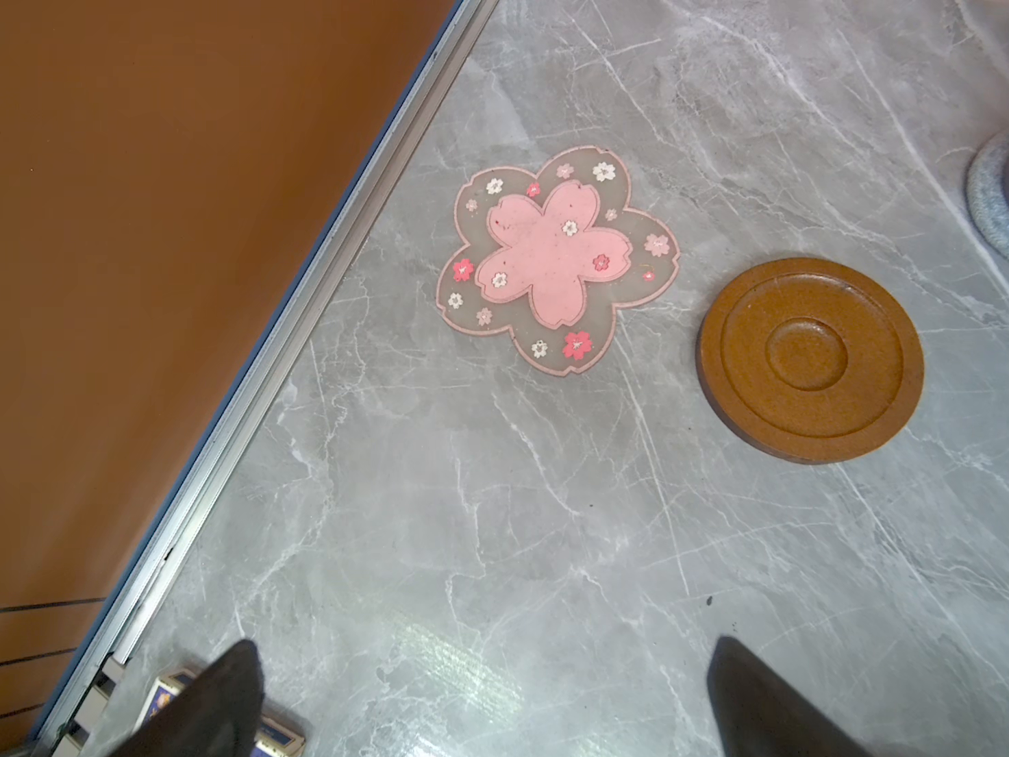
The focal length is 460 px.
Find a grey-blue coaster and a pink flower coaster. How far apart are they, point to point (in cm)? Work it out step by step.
Grey-blue coaster: at (983, 201), depth ~ 26.1 cm
Pink flower coaster: at (564, 255), depth ~ 30.1 cm
Gap across the image ~ 23.2 cm
Depth gap = 30.1 - 26.1 = 4.0 cm
Distance = sqrt(gap across the image**2 + depth gap**2) = sqrt(23.2**2 + 4.0**2) = 23.5 cm
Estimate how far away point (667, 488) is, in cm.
25.4
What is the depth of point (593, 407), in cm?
27.3
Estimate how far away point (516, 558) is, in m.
0.258
